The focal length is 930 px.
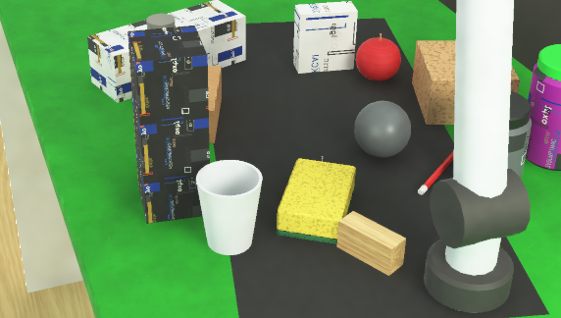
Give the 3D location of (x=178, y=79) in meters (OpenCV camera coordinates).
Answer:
(-0.100, -0.078, 0.899)

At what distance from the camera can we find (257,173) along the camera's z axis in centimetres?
92.8

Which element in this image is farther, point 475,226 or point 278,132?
point 278,132

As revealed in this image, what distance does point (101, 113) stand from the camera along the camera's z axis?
3.846ft

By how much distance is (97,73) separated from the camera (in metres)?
1.212

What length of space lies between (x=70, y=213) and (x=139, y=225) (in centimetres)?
7.9

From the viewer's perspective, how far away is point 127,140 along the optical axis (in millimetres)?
1119

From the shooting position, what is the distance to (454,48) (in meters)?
1.202

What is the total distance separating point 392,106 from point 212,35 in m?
0.299

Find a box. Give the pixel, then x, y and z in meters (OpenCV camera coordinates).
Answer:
(325, 36), at (0.060, -0.165, 1.248)

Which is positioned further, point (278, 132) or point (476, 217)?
point (278, 132)

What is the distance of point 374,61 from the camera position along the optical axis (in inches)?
48.17

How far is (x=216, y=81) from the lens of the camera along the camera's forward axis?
3.776 feet

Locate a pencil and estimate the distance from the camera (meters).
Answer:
(435,174), 1.061 meters

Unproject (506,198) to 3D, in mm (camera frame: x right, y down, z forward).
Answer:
(203, 36, 833)

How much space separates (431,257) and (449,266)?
2.1 centimetres

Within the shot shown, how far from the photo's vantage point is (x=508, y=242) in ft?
3.183

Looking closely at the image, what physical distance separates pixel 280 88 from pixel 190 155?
0.313 metres
